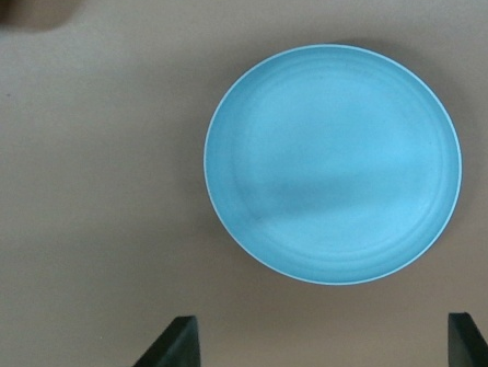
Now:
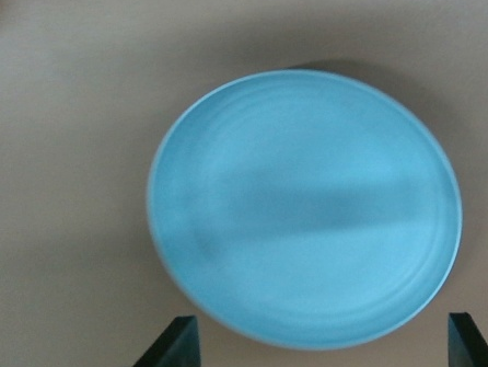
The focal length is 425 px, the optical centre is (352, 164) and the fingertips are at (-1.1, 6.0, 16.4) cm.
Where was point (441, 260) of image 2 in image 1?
[443, 207]
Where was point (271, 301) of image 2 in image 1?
[299, 249]
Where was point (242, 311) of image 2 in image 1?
[274, 257]
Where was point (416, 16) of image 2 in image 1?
[424, 3]
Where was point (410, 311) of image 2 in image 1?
[414, 254]
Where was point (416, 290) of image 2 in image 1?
[420, 237]
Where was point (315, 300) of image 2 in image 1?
[335, 247]
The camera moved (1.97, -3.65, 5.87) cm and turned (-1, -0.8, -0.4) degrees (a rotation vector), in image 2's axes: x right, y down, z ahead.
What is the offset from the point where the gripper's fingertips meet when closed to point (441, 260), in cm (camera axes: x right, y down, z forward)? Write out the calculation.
In image 1: (443, 207)
Lens distortion: small
Without the rotation = (443, 207) rotated by (1, 0.8, 0.4) degrees = (449, 200)
Parallax in y = 200 - 260 = -60 px
Pixels from centre = 200 - 164 = 36 px
Depth = (focal length * move down - pixels from centre * move ahead) / parallax = (425 * (-3.65) - 36 * 5.87) / (-60) = (-1551.25 - 211.32) / (-60) = -1762.57 / (-60) = 29.4 cm
Right of the camera = (x - centre x) * depth / focal length = (441 - 352) * 29.4 / 425 = 6.2 cm
Down from the camera = (y - centre y) * depth / focal length = (260 - 164) * 29.4 / 425 = 6.6 cm
From the fingertips = (right, down, depth) - fingertips = (6.2, 6.6, 29.4) - (-1.1, 6.0, 16.4) = (7.3, 0.6, 13.0) cm
Between the fingers? no
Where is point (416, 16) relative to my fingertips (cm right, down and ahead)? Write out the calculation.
In image 1: (424, 3)
Lens distortion: small, but there's too little parallax to triangulate reliably
Depth by eye ≈ 24.6 cm
Right of the camera = (x - centre x) * depth / focal length = (416 - 352) * 24.6 / 425 = 3.7 cm
Down from the camera = (y - centre y) * depth / focal length = (16 - 164) * 24.6 / 425 = -8.6 cm
From the fingertips = (right, down, depth) - fingertips = (3.7, -8.6, 24.6) - (-1.1, 6.0, 16.4) = (4.8, -14.6, 8.2) cm
Between the fingers? no
